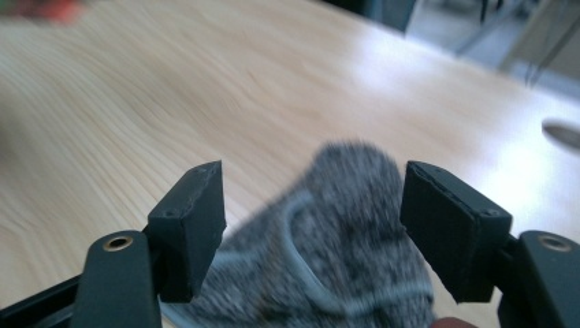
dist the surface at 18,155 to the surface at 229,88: 16 cm
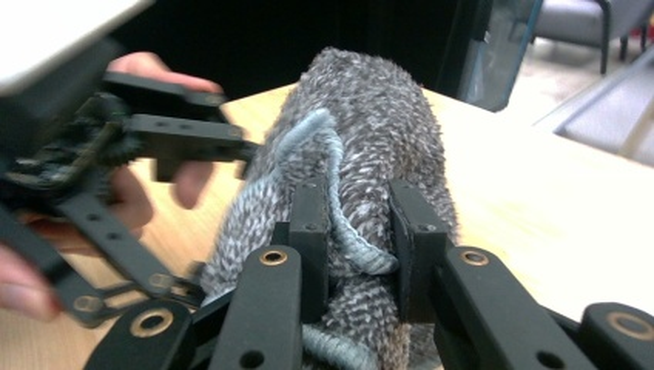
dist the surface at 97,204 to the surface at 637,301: 33 cm
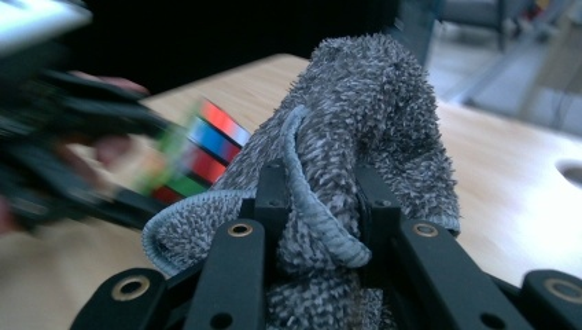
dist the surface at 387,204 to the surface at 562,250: 27 cm
